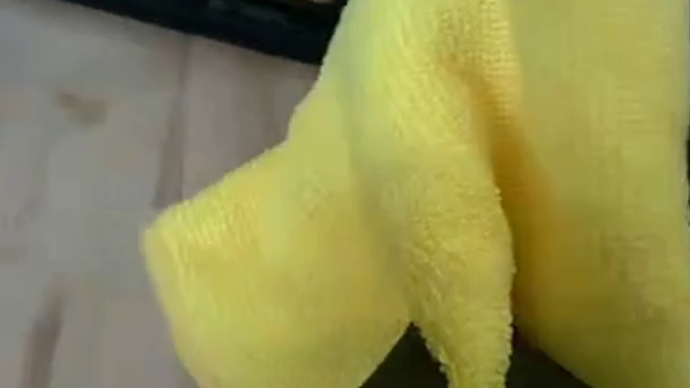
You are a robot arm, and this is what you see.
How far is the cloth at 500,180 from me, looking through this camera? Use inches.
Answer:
The cloth at 500,180 appears at a camera distance of 3.8 inches.
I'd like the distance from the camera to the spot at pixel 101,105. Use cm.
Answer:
The spot at pixel 101,105 appears at a camera distance of 37.3 centimeters.
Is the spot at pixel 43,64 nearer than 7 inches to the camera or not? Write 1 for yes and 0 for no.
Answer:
0
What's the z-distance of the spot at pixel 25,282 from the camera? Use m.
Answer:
From the lens, the spot at pixel 25,282 is about 0.267 meters away.
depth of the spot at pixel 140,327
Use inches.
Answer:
Looking through the camera, the spot at pixel 140,327 is about 10.5 inches away.
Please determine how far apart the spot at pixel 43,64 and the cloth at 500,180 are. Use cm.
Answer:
The Euclidean distance from the spot at pixel 43,64 to the cloth at 500,180 measures 35.8 centimeters.
